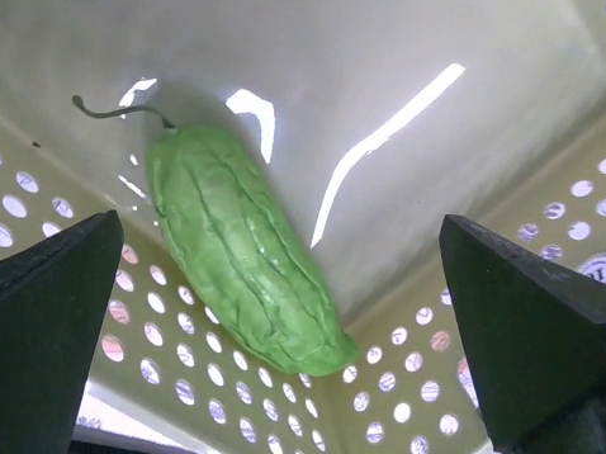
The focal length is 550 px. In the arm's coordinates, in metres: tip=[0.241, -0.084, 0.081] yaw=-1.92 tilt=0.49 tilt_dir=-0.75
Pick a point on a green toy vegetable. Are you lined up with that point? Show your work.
Green toy vegetable: pixel (241, 256)
Spot straight below the gripper: (243, 128)
Error right in the picture ≈ -0.007 m
Error up in the picture ≈ -0.031 m
Picture right, in the arm's axes = (cos(yaw), sin(yaw)) = (cos(-1.92), sin(-1.92)) = (-0.342, -0.940)
Picture up, in the arm's axes = (-sin(yaw), cos(yaw)) = (0.940, -0.342)
Move = error right × picture right + error up × picture up = -0.007 × (-0.342, -0.940) + (-0.031) × (0.940, -0.342) = (-0.027, 0.017) m
Goal = tip + move = (0.241, -0.084) + (-0.027, 0.017) = (0.214, -0.067) m
Length of the move = √((-0.027)² + 0.017²) = 0.032 m
Lined up (within 0.02 m)? 0.032 ≥ 0.02, so no
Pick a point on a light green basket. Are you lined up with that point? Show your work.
Light green basket: pixel (483, 25)
Spot straight below the gripper: (243, 128)
Error right in the picture ≈ 0.096 m
Error up in the picture ≈ 0.036 m
Picture right, in the arm's axes = (cos(yaw), sin(yaw)) = (cos(-1.92), sin(-1.92)) = (-0.342, -0.940)
Picture up, in the arm's axes = (-sin(yaw), cos(yaw)) = (0.940, -0.342)
Move = error right × picture right + error up × picture up = 0.096 × (-0.342, -0.940) + 0.036 × (0.940, -0.342) = (0.001, -0.103) m
Goal = tip + move = (0.241, -0.084) + (0.001, -0.103) = (0.242, -0.187) m
Length of the move = √(0.001² + (-0.103)²) = 0.103 m
Lined up (within 0.02 m)? 0.103 ≥ 0.02, so no
